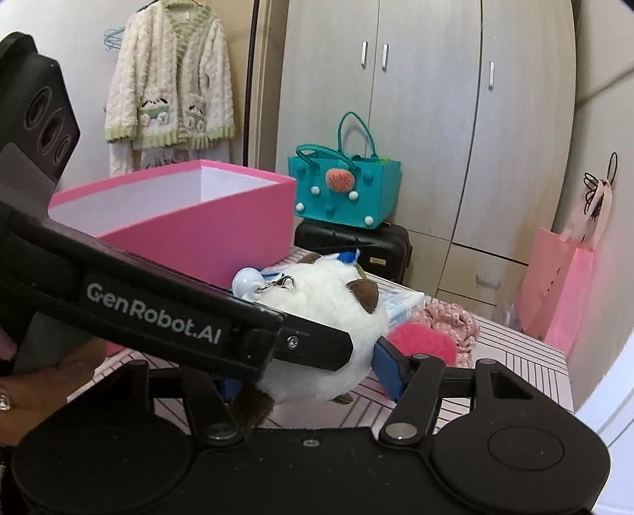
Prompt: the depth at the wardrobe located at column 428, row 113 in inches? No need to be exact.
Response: 34 inches

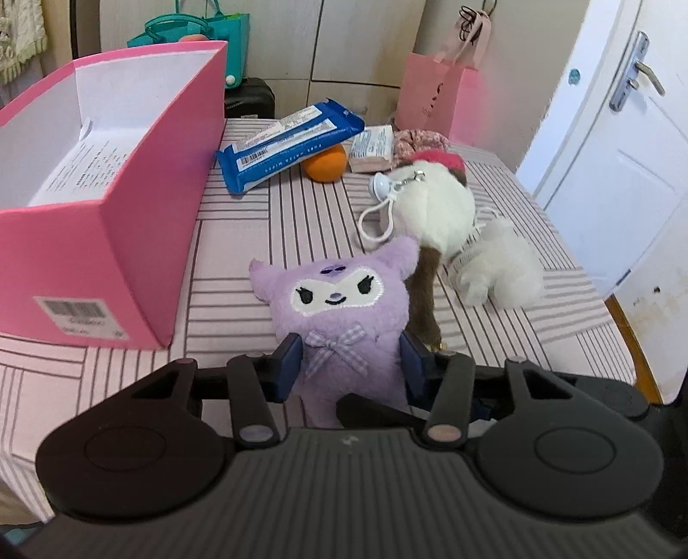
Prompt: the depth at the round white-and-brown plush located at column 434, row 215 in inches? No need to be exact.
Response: 8 inches

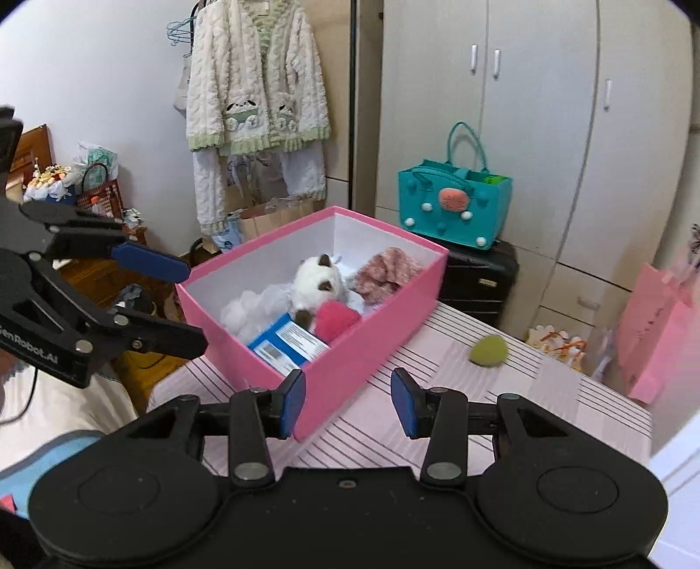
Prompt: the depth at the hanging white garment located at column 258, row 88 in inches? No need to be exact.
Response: 36 inches

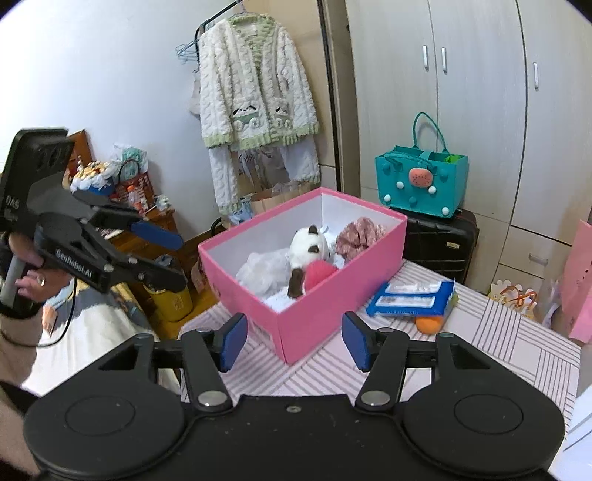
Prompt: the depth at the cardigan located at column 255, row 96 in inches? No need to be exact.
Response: 41 inches

